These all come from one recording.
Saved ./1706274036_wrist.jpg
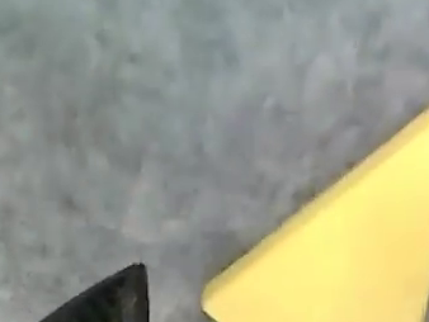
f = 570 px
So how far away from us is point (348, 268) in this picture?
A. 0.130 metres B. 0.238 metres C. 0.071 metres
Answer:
A
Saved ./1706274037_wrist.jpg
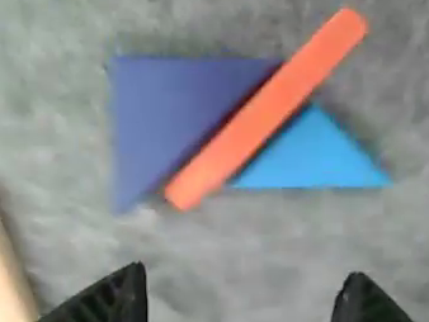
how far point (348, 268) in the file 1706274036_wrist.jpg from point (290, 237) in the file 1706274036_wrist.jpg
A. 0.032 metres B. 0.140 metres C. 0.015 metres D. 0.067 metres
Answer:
C
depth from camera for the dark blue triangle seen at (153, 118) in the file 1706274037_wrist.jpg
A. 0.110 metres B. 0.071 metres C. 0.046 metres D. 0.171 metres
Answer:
D
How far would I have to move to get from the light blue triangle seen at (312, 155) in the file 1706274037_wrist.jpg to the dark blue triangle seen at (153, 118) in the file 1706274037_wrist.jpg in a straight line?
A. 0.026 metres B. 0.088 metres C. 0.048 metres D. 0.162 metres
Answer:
C
